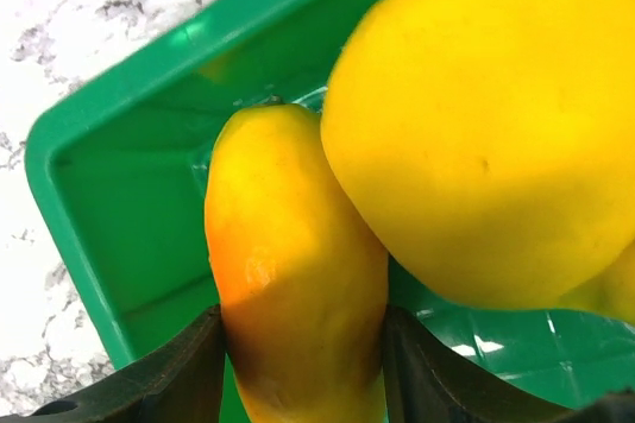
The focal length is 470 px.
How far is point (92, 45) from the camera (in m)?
0.19
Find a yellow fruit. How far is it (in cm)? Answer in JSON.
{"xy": [297, 260], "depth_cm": 11.3}
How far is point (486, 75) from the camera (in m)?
0.08
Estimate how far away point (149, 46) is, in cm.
11.2
